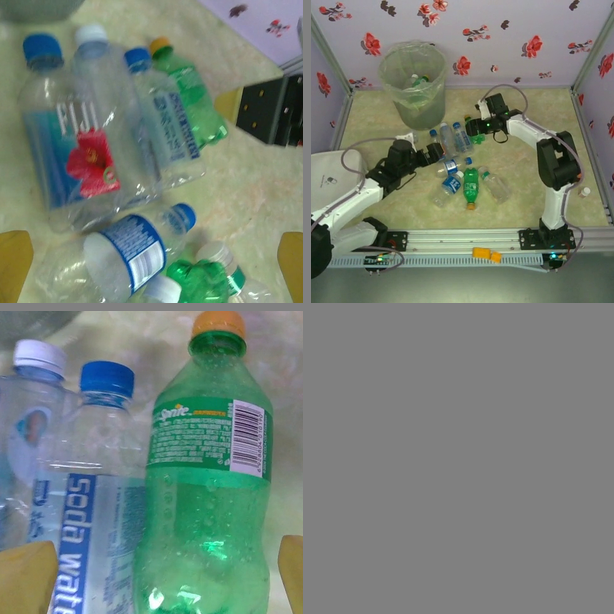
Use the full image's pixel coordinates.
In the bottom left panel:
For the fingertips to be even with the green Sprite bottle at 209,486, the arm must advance 25 mm.
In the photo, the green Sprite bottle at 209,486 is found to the right of the gripper.
